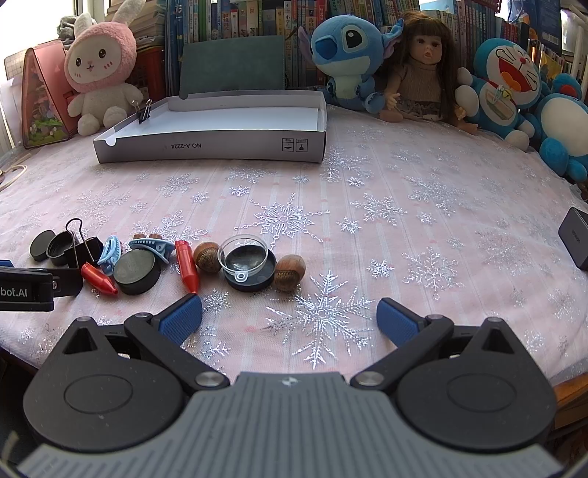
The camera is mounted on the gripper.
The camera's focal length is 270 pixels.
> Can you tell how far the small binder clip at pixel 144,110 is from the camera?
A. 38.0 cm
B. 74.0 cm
A.
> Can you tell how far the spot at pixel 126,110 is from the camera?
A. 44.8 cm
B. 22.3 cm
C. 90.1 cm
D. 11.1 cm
A.
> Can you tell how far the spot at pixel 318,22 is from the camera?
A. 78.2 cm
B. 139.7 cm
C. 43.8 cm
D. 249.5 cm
C.
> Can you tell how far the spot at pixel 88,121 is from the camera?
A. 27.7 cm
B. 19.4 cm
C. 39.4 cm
C.
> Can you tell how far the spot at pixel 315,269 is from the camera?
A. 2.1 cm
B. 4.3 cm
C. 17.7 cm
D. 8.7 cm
C.
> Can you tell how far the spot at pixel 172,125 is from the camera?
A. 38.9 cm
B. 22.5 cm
A.
